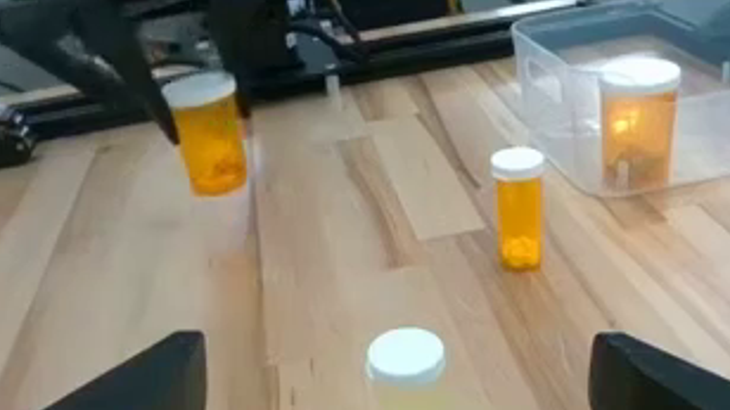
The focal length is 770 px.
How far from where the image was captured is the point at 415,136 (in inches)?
24.16

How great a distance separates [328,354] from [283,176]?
8.87 inches

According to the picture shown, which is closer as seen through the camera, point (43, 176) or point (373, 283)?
point (373, 283)

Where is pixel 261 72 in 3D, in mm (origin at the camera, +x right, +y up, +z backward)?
(-99, 125, -735)

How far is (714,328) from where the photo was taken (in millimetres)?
355

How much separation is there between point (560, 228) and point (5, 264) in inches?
14.13

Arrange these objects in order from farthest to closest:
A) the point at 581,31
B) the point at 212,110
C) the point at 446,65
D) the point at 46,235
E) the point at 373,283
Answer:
the point at 446,65 > the point at 581,31 > the point at 46,235 > the point at 212,110 > the point at 373,283

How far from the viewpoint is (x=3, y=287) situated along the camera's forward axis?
0.476m

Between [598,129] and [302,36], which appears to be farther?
[302,36]

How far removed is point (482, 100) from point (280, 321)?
0.332m

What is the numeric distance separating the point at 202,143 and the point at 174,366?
39.8 centimetres

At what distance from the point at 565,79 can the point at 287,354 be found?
0.794 feet

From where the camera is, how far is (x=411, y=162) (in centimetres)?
56.7

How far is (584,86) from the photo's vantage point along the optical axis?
18.28 inches

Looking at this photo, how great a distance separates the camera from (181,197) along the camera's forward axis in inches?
22.25

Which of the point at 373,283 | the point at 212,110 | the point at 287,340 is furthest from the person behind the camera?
the point at 212,110

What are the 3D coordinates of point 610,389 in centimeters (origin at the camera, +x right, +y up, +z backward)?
(3.2, -2.4, -10.1)

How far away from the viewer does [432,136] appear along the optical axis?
60.9cm

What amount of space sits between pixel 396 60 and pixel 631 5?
0.218 meters

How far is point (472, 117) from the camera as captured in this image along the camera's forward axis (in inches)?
24.99

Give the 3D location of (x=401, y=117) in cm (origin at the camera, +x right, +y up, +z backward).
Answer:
(3.0, 7.3, -65.1)

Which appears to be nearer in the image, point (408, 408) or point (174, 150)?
point (408, 408)

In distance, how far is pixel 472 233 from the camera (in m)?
0.461
